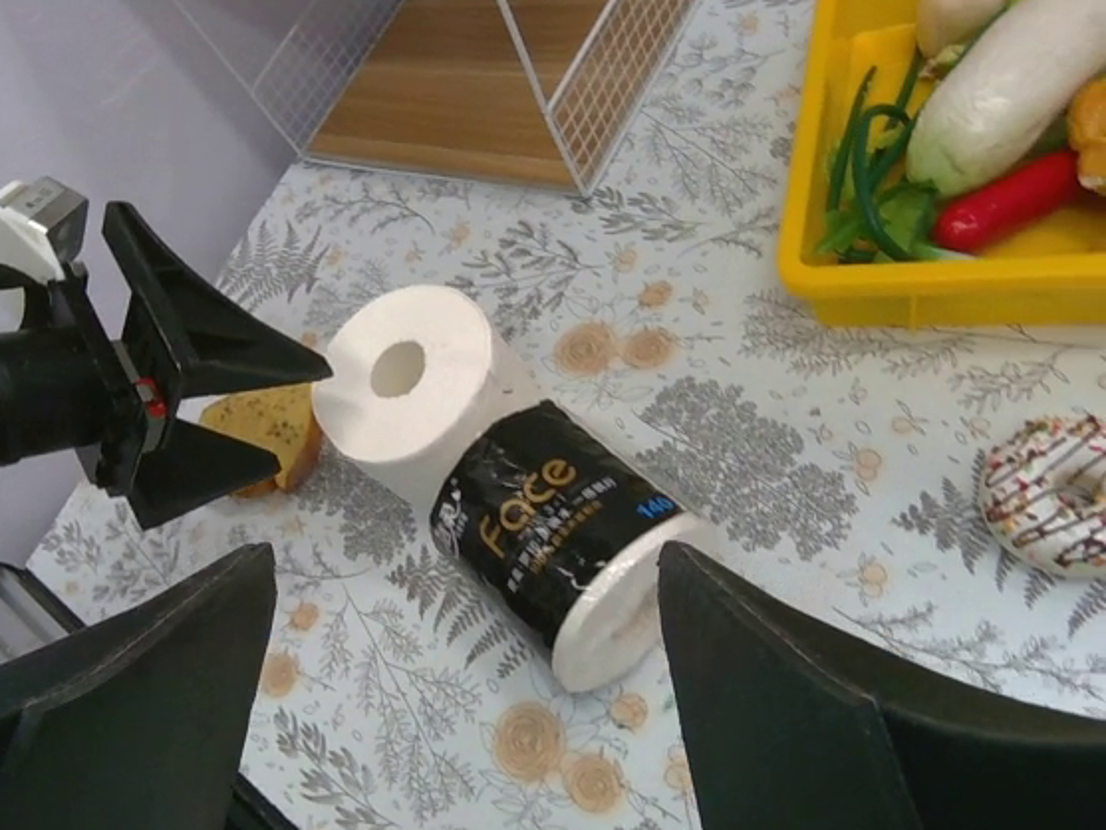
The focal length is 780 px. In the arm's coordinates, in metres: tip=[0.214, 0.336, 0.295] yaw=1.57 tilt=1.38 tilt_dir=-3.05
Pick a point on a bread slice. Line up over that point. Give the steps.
Bread slice: pixel (275, 419)
Going straight down, the gripper lands at: (726, 747)
Error right in the image ≈ -0.274 m
Error up in the image ≈ 0.232 m
Image right, in the arm's axes = (cos(yaw), sin(yaw)) = (cos(1.57), sin(1.57)) = (0.001, 1.000)
Image up, in the arm's axes = (-sin(yaw), cos(yaw)) = (-1.000, 0.001)
Move = error right × image right + error up × image up = -0.274 × (0.001, 1.000) + 0.232 × (-1.000, 0.001) = (-0.232, -0.274) m
Target = tip + move = (0.214, 0.336) + (-0.232, -0.274) = (-0.018, 0.062) m
Length of the move = √((-0.232)² + (-0.274)²) = 0.359 m
Lined up to begin with (within 0.02 m)? 0.359 ≥ 0.02, so no
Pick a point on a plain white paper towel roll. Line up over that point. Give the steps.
Plain white paper towel roll: pixel (427, 376)
Going straight down, the gripper lands at: (726, 747)
Error right in the image ≈ -0.108 m
Error up in the image ≈ 0.176 m
Image right, in the arm's axes = (cos(yaw), sin(yaw)) = (cos(1.57), sin(1.57)) = (0.001, 1.000)
Image up, in the arm's axes = (-sin(yaw), cos(yaw)) = (-1.000, 0.001)
Move = error right × image right + error up × image up = -0.108 × (0.001, 1.000) + 0.176 × (-1.000, 0.001) = (-0.176, -0.108) m
Target = tip + move = (0.214, 0.336) + (-0.176, -0.108) = (0.038, 0.228) m
Length of the move = √((-0.176)² + (-0.108)²) = 0.206 m
Lined up to begin with (within 0.02 m)? 0.206 ≥ 0.02, so no
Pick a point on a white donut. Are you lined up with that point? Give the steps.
White donut: pixel (1041, 493)
Going straight down, the gripper lands at: (726, 747)
Error right in the image ≈ 0.149 m
Error up in the image ≈ 0.088 m
Image right, in the arm's axes = (cos(yaw), sin(yaw)) = (cos(1.57), sin(1.57)) = (0.001, 1.000)
Image up, in the arm's axes = (-sin(yaw), cos(yaw)) = (-1.000, 0.001)
Move = error right × image right + error up × image up = 0.149 × (0.001, 1.000) + 0.088 × (-1.000, 0.001) = (-0.088, 0.149) m
Target = tip + move = (0.214, 0.336) + (-0.088, 0.149) = (0.126, 0.485) m
Length of the move = √((-0.088)² + 0.149²) = 0.173 m
Lined up (within 0.02 m)? 0.173 ≥ 0.02, so no
